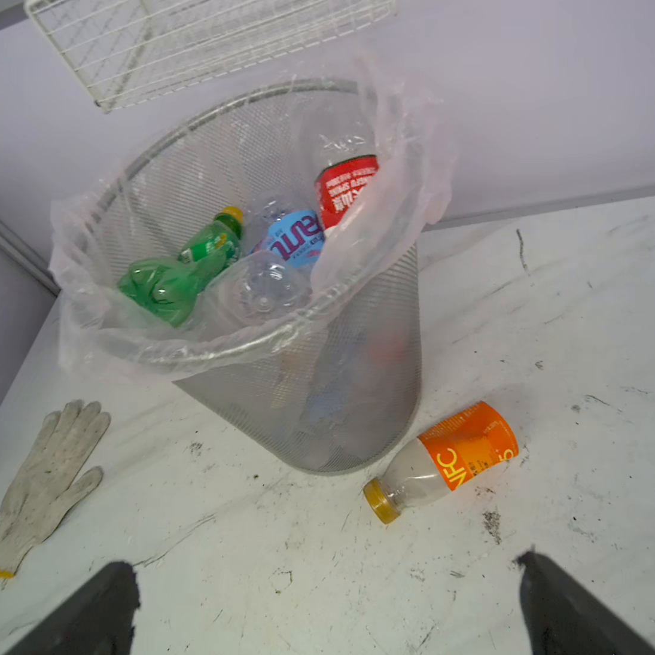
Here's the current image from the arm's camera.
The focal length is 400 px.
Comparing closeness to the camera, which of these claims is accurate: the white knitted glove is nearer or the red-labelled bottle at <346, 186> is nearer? The red-labelled bottle is nearer.
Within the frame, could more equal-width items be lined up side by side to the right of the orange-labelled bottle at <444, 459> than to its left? No.
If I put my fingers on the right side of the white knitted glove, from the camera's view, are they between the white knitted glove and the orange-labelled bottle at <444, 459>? Yes.
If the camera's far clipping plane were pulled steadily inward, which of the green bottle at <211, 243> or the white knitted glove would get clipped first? The white knitted glove.
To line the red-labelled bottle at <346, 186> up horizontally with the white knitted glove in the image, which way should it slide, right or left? Left.
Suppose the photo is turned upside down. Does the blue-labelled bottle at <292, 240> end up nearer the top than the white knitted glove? No.
